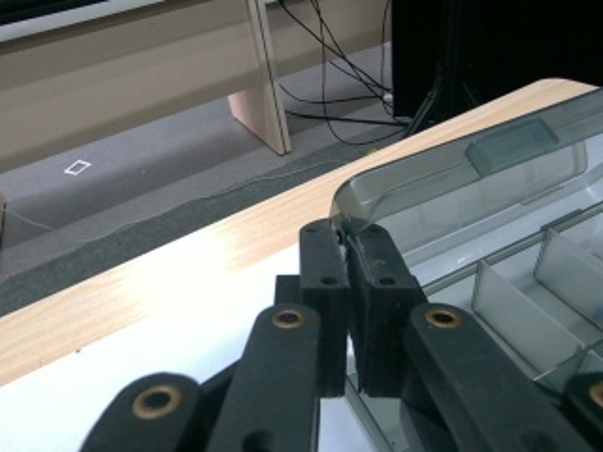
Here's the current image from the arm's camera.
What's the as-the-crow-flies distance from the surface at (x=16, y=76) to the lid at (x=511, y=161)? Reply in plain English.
About 147.8 centimeters, straight-line.
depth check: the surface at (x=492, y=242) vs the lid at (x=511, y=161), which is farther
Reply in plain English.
The surface at (x=492, y=242) is farther.
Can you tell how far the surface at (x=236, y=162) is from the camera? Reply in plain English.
Maybe 182.7 centimeters.
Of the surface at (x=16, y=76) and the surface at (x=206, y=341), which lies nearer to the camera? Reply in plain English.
That would be the surface at (x=206, y=341).
